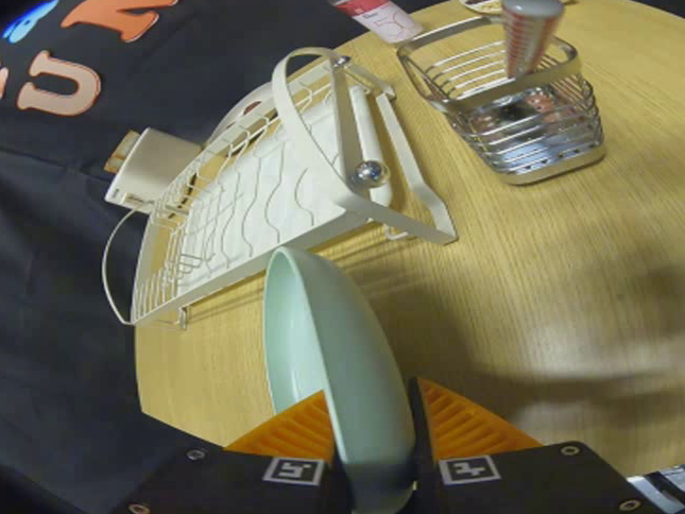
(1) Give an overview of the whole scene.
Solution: A two-fingered gripper holds a dish above a wooden table that has a dish rack and a shiny metal wire basket on it. A dark cloth with large colourful letters is behind the table.
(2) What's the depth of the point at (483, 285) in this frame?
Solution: about 200 mm
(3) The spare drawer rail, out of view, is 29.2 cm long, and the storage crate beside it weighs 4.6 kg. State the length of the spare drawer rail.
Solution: 29.2 cm
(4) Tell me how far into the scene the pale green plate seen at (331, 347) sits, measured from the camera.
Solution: about 102 mm
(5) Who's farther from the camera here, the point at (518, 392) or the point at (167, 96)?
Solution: the point at (167, 96)
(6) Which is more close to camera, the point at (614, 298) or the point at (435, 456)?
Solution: the point at (435, 456)
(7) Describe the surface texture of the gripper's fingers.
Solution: The gripper's fingers have rows of raised parallel ridges.
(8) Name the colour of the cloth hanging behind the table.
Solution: Black or very dark navy
